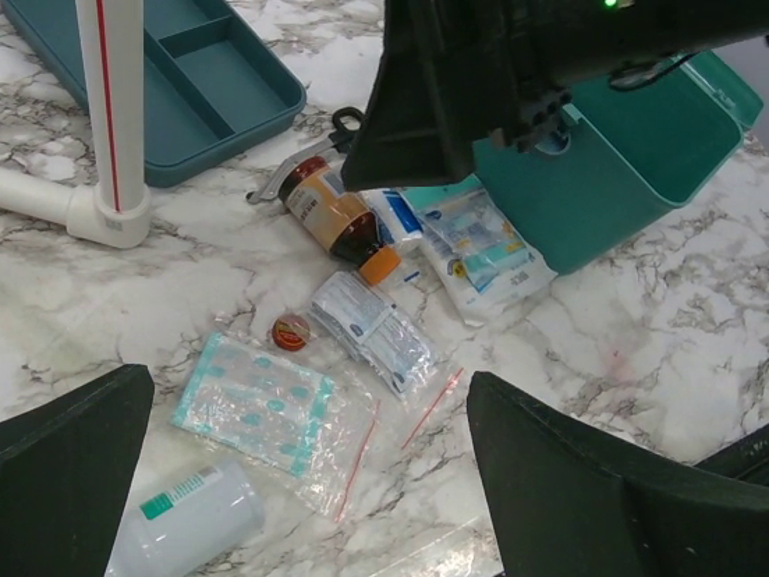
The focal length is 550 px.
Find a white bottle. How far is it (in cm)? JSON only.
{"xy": [198, 519], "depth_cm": 28.1}
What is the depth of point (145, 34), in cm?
42.1
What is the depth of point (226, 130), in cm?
41.7
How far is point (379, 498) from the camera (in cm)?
35.7
